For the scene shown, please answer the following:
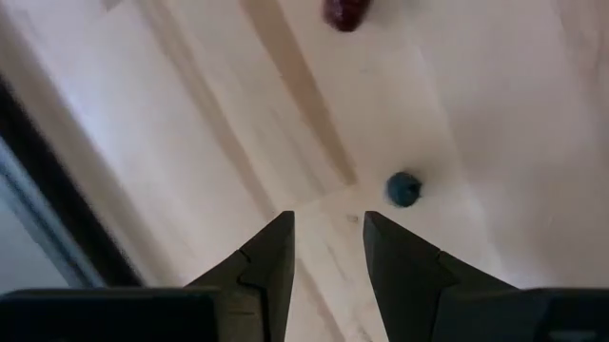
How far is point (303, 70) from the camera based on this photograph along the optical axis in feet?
0.424

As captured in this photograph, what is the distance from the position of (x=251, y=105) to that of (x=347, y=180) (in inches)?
2.16

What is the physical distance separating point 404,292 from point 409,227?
7.5cm

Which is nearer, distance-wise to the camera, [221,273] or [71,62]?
[221,273]

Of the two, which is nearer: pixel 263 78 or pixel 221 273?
pixel 221 273

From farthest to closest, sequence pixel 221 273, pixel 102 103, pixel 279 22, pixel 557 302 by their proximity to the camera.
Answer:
1. pixel 102 103
2. pixel 279 22
3. pixel 221 273
4. pixel 557 302

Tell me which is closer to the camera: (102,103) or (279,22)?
(279,22)

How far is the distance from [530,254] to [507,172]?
0.042 meters

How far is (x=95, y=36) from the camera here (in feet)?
0.454

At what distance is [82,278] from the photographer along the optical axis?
0.163 metres

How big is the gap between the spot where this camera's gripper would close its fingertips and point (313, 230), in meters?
0.044

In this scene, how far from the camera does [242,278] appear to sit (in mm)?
60

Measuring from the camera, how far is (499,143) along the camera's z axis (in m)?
0.126

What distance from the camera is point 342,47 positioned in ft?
0.406

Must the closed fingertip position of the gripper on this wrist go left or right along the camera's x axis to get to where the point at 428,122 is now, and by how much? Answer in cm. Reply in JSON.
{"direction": "right", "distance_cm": 4.1}

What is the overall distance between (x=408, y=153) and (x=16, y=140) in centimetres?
19.0

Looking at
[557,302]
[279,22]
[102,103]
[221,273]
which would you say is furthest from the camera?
[102,103]

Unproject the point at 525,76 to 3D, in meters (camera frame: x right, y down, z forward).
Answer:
(0.084, -0.037, 0.117)

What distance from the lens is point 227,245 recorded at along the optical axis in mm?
163

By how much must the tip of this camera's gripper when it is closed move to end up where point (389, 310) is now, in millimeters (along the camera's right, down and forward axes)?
(12, 18, -27)

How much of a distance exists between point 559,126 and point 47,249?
24.6cm

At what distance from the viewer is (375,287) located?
0.094 m

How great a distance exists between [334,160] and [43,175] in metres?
0.149

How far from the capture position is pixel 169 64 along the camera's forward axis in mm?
137

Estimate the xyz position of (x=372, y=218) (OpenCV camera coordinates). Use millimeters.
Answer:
(21, 15, 99)

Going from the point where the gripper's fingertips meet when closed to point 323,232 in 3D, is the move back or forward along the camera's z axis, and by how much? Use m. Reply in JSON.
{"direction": "forward", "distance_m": 0.042}

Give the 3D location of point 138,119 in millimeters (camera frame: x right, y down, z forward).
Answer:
(-81, -26, 148)
